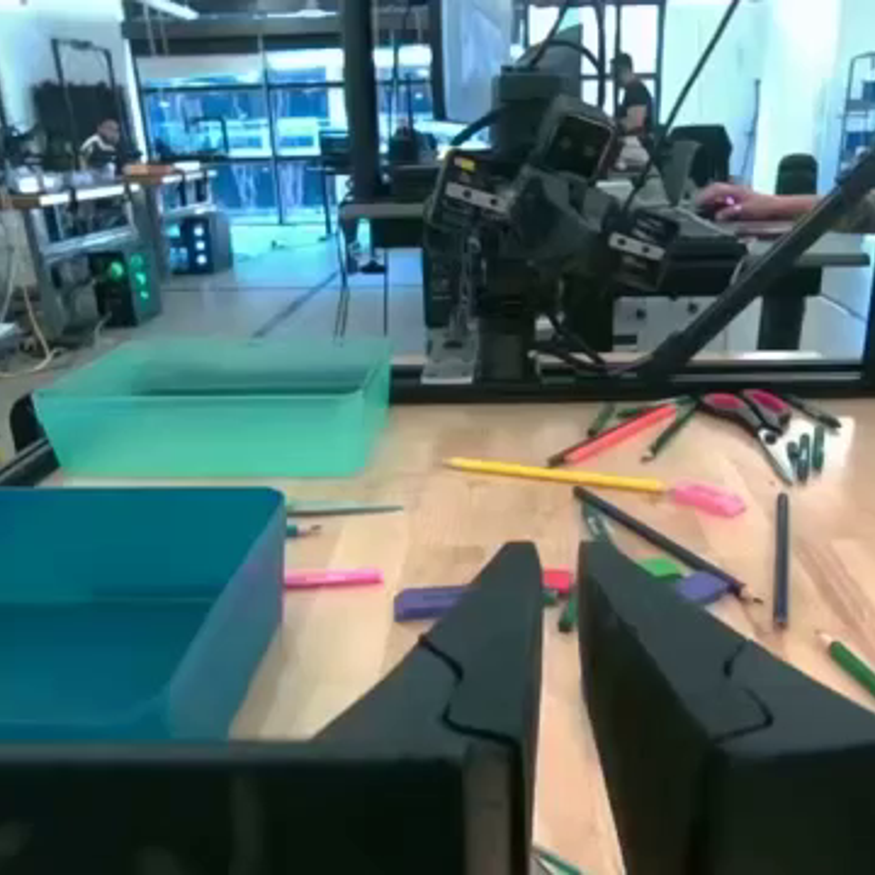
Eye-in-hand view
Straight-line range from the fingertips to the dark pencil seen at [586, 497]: 44.7 cm.
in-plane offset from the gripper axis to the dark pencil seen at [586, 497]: Right: 5.8 cm, down: 16.7 cm.
